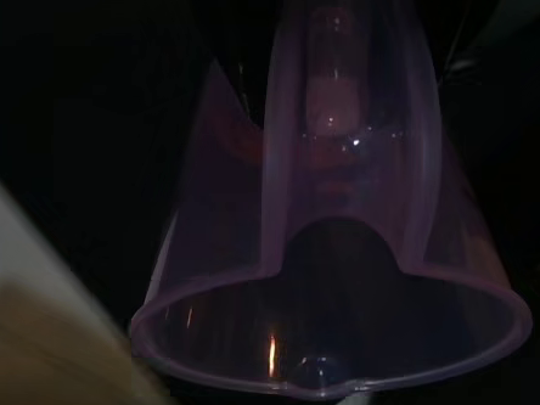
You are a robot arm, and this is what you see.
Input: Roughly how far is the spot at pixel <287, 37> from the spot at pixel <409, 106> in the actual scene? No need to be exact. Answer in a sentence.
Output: Measured point to point, the spot at pixel <287, 37> and the spot at pixel <409, 106> are 2 centimetres apart.
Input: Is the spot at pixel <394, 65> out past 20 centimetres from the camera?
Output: No
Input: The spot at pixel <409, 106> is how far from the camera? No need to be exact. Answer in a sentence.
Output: The spot at pixel <409, 106> lies at roughly 8 centimetres from the camera.
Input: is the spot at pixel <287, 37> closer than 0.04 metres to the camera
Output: No
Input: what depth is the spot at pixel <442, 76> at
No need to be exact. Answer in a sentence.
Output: From the lens, the spot at pixel <442, 76> is about 7 centimetres away.
